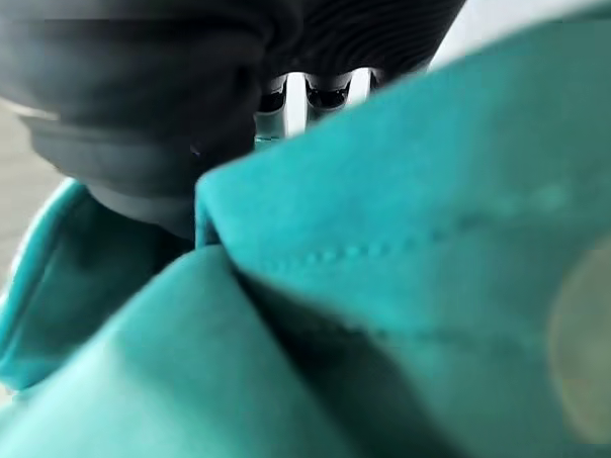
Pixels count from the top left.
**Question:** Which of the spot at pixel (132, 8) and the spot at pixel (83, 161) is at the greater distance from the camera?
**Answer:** spot at pixel (83, 161)

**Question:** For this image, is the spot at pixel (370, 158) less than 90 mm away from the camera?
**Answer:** yes

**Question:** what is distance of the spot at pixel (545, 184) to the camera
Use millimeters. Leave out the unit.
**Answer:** 42

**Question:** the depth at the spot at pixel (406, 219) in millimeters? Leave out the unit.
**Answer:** 45

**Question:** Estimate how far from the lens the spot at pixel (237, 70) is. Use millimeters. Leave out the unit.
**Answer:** 56

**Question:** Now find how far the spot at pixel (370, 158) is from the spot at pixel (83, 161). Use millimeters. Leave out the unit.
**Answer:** 54

